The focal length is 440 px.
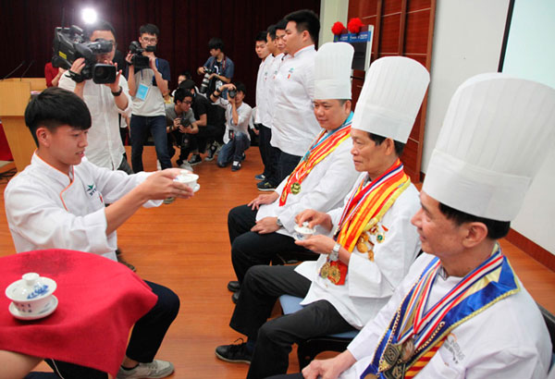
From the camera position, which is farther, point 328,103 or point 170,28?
point 170,28

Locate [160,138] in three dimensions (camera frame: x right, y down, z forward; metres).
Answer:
(-1.19, -0.52, 4.43)

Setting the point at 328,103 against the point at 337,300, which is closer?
the point at 337,300

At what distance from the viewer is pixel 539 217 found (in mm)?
3268

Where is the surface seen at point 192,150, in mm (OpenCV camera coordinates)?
(-1089, -506, 5609)

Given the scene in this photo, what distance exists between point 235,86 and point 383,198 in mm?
4328

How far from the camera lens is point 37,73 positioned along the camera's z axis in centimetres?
836

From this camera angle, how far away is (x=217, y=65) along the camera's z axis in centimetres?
687

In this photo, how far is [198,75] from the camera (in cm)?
856

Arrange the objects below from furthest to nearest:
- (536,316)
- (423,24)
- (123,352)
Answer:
(423,24)
(123,352)
(536,316)

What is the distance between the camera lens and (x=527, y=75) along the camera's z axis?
3096mm

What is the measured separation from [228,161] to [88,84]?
2812 millimetres

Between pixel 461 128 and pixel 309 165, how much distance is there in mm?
1316

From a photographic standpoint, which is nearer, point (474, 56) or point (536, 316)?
point (536, 316)

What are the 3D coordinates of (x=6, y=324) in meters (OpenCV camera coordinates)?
(-0.69, 0.34, 1.11)

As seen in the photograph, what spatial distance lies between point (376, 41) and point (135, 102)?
374 cm

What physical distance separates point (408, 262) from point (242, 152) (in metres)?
4.23

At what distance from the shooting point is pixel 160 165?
491 centimetres

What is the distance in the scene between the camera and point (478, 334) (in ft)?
3.35

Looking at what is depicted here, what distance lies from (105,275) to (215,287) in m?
1.49

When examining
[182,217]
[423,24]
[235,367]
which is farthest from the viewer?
[423,24]

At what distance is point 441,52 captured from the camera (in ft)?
15.0

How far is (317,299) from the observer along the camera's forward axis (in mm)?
1709
